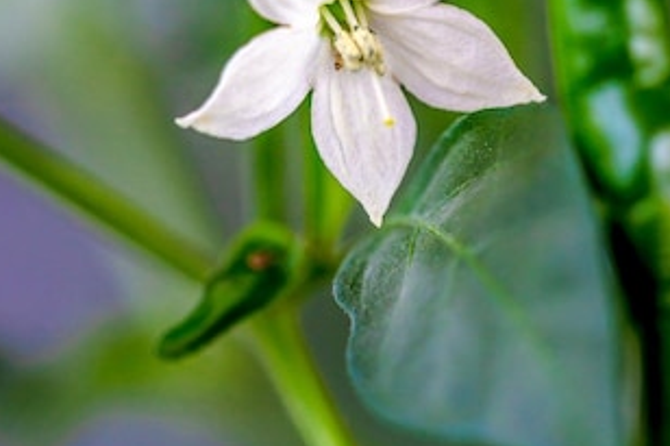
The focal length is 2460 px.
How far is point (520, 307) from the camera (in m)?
0.140
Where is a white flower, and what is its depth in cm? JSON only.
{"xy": [364, 40], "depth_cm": 17.3}
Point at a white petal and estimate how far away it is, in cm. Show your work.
Pixel: (364, 133)
Opposite edges: (331, 55), (381, 220)
Apparent span = sqrt((381 - 331)**2 + (220 - 55)**2) = 172 px
Real span ~ 1.2 cm
Depth = focal length * real span / apparent span = 2460 * 1.2 / 172 = 17.2 cm
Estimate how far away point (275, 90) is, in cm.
16.8
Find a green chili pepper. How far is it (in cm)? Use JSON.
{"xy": [636, 114], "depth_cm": 17.1}
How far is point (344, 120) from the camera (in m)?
0.170
